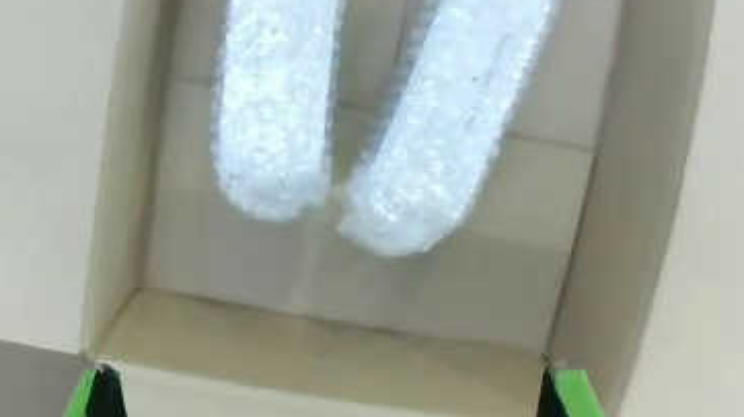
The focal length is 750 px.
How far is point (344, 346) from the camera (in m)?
0.392
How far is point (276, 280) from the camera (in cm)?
42.1
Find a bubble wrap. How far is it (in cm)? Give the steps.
Location: (412, 187)
Endpoints: (409, 57), (519, 102)
Size in the image = sqrt((519 - 409)^2 + (102 - 57)^2) = 119 px
Real size ≈ 5.5 cm
Distance = focal length * real size / size in the image = 750 * 5.5 / 119 = 34.7 cm
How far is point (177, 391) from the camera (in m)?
0.328
